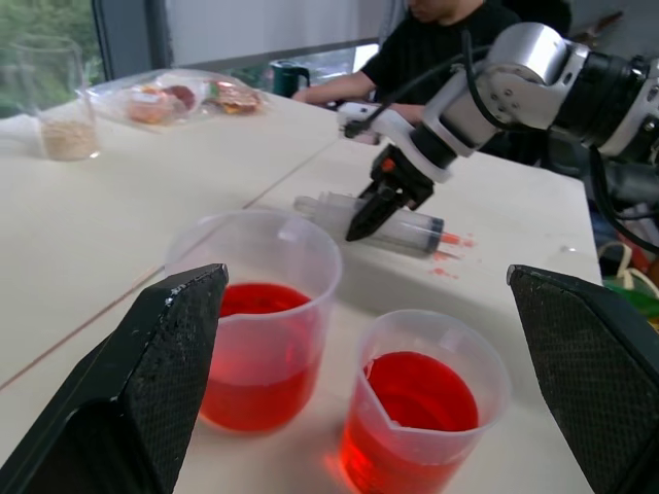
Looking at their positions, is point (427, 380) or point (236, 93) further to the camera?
point (236, 93)

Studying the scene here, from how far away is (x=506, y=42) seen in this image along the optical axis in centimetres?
28.1

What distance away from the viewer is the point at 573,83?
269 mm

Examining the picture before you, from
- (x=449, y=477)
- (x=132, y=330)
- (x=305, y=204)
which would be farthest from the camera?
(x=305, y=204)

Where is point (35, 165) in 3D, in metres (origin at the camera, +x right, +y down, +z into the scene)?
(-0.340, -0.096, 0.459)

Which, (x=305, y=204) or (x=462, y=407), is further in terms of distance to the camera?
(x=305, y=204)

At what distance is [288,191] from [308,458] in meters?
0.308

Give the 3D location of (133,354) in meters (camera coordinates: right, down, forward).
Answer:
(-0.030, 0.016, 0.060)

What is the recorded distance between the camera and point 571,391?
7.5 centimetres

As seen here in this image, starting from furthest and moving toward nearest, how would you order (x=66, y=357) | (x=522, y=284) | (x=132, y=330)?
(x=66, y=357) > (x=522, y=284) > (x=132, y=330)

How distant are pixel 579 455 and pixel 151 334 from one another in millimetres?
77

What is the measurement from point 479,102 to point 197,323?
28.0cm

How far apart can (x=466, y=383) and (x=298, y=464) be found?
0.110m

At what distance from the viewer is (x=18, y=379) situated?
25.6 centimetres

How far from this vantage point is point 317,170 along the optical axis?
1.766ft

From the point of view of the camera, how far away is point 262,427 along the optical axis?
245 mm

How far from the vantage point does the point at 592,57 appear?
0.267m

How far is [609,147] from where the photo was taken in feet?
0.916

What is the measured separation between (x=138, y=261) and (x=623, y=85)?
38.7 centimetres

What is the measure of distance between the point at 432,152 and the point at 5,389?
0.345 metres

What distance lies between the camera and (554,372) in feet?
0.265

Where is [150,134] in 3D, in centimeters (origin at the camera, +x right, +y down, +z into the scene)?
(-25.3, -16.1, 56.5)

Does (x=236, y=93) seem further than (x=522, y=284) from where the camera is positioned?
Yes
